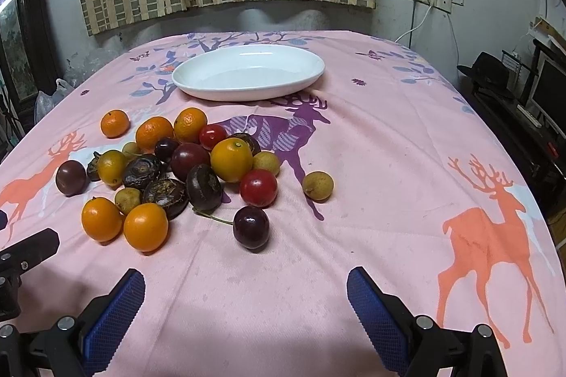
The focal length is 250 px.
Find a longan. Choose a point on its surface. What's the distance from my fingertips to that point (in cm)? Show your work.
Where the fingertips would meet: pixel (248, 268), depth ≈ 12.9 cm
Longan: pixel (317, 185), depth ≈ 20.0 cm
Forward = object depth − fingertip depth = 20.0 − 12.9 = 7.1 cm
Right of the fingertips ≈ 5.7 cm
Down from the fingertips ≈ -4.8 cm
Straight-line distance = √(forward² + right² + down²) = √(7.1² + 5.7² + (-4.8)²) = 10.3 cm
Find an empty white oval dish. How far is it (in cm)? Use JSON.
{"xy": [248, 72], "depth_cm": 41.8}
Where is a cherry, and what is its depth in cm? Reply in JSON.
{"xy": [250, 227], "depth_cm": 17.3}
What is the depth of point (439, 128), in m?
0.263
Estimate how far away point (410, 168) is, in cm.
21.3
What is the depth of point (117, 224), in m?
0.194
